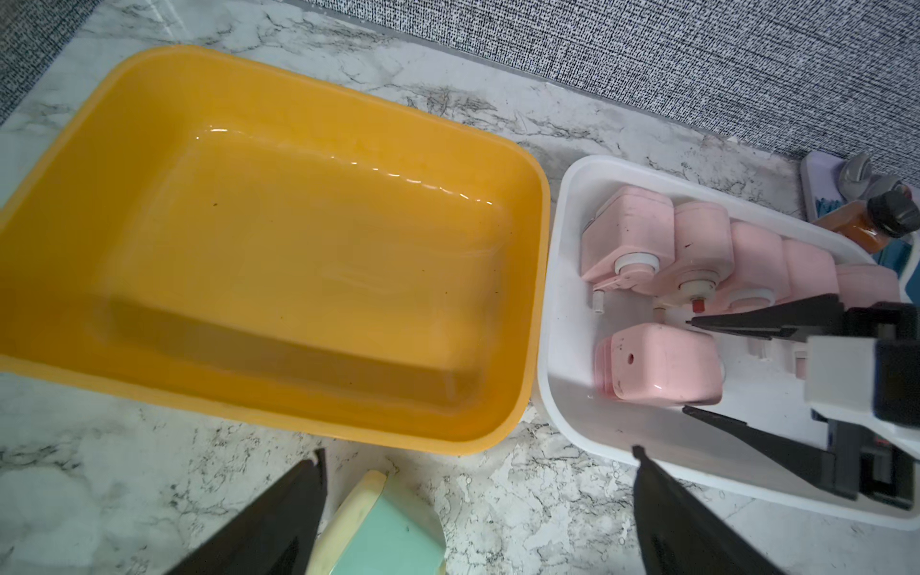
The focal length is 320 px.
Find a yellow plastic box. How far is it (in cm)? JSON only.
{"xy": [273, 246], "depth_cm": 28.6}
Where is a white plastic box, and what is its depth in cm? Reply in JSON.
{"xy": [605, 172], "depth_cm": 30.8}
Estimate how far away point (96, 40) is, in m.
0.32
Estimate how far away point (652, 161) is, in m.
0.41
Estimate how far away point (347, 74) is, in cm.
36.4
